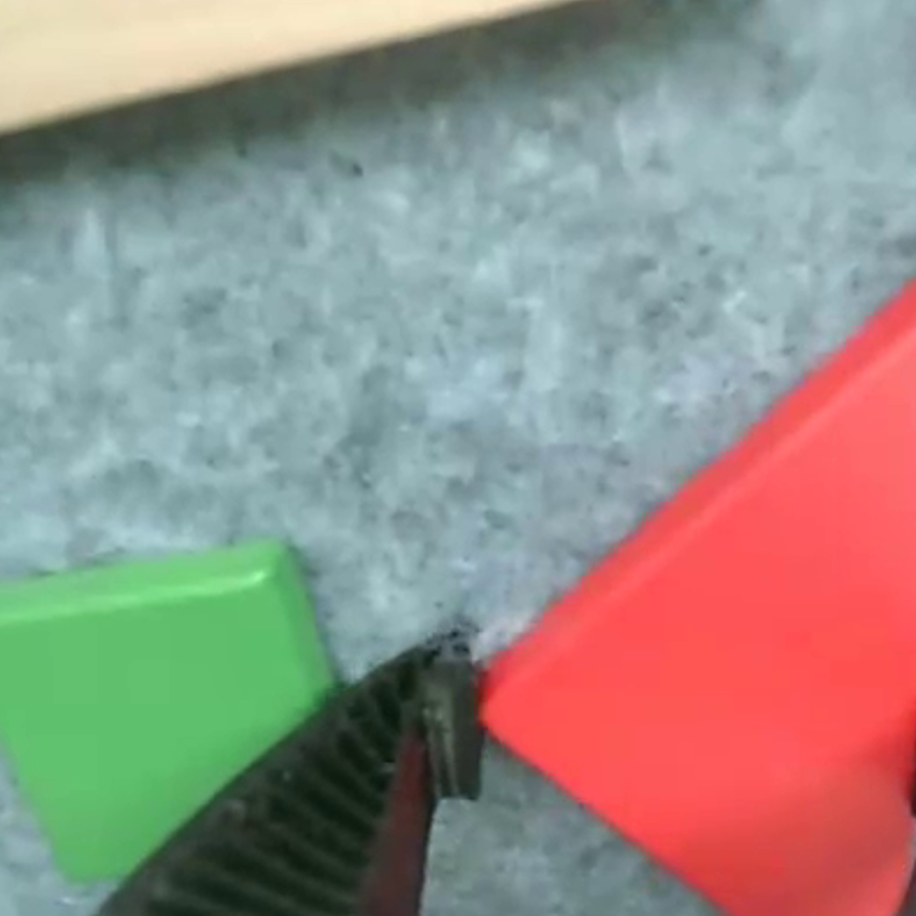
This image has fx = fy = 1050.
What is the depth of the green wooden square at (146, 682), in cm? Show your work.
Actual span ≈ 3.6 cm
Opposite edges: (7, 753), (308, 601)
Apparent span = √((308 − 7)² + (753 − 601)²) = 337 px
Distance = focal length × actual span ÷ apparent span = 1050 × 3.6 ÷ 337 = 11.2 cm
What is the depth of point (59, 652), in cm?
10.5
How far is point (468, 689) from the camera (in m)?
0.10
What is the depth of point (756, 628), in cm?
10.3
